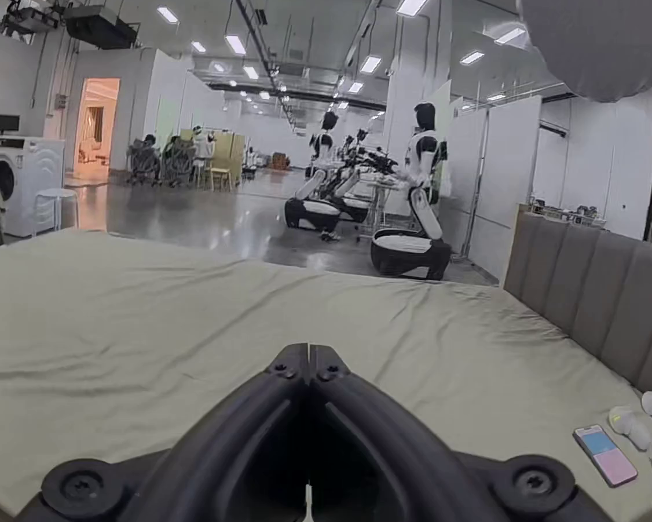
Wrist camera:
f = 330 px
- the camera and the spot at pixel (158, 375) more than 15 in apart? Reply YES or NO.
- YES
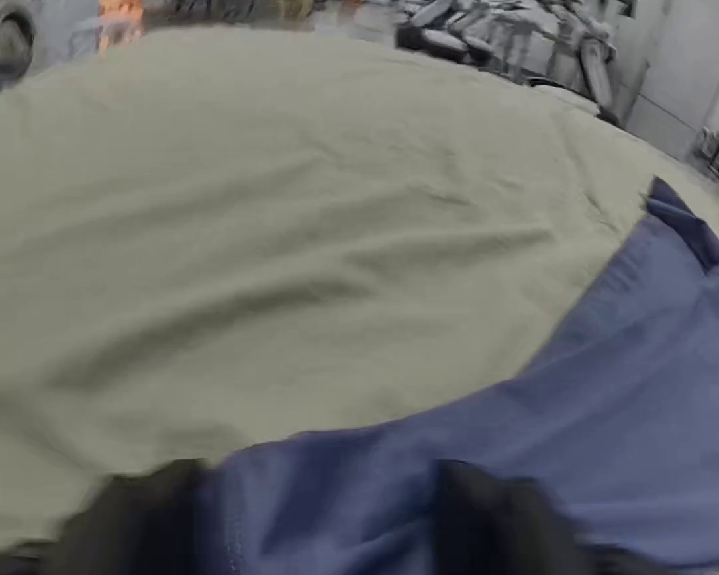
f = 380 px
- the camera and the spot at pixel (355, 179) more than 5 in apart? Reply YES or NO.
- YES
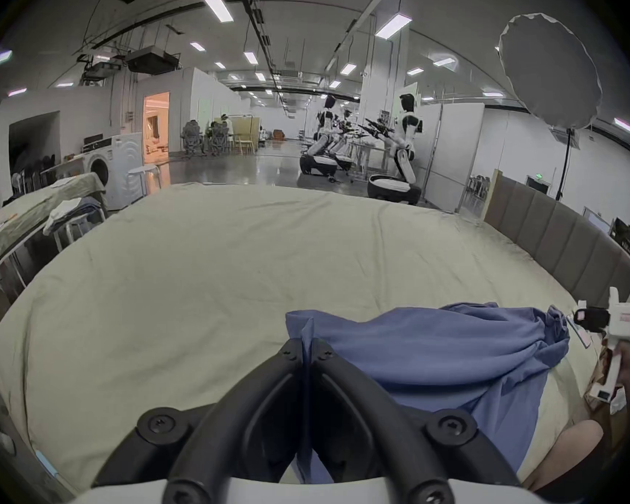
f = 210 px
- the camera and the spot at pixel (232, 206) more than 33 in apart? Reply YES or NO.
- NO
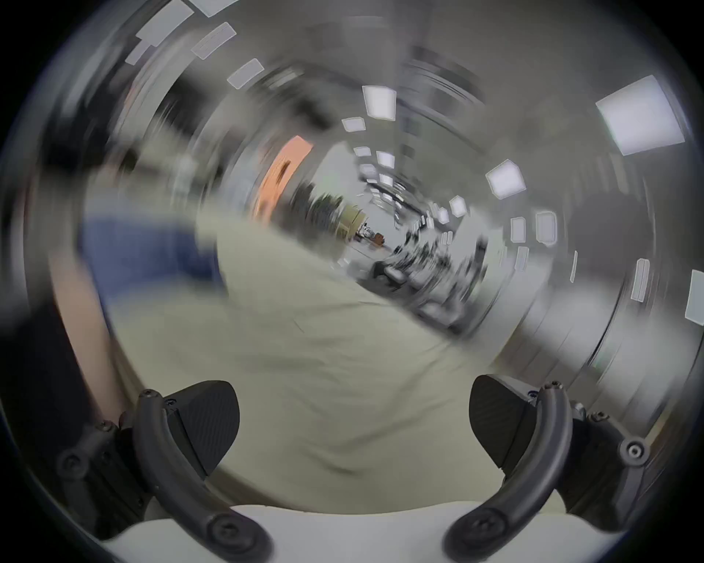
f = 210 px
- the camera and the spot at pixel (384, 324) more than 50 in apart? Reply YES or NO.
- NO
